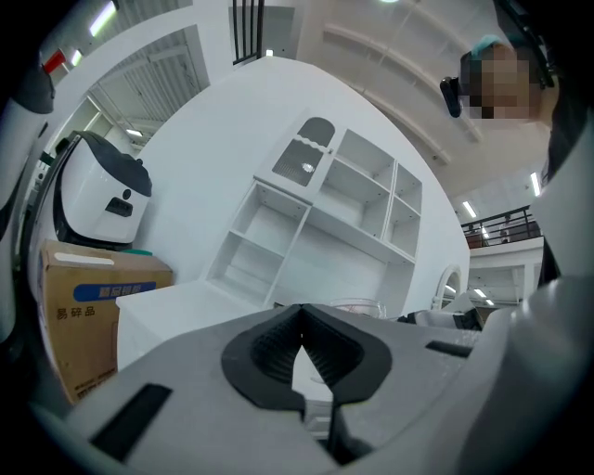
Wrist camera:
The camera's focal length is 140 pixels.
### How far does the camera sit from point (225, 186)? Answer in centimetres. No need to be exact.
Approximately 83 cm.

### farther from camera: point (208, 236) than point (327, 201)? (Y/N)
N.

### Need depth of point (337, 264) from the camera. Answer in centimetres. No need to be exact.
Approximately 89 cm.

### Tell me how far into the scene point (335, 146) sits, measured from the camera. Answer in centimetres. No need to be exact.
Approximately 72 cm.

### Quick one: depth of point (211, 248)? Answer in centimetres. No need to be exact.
Approximately 76 cm.

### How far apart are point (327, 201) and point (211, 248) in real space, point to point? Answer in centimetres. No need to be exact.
Approximately 81 cm.

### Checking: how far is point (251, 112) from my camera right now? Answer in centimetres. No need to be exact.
Approximately 96 cm.

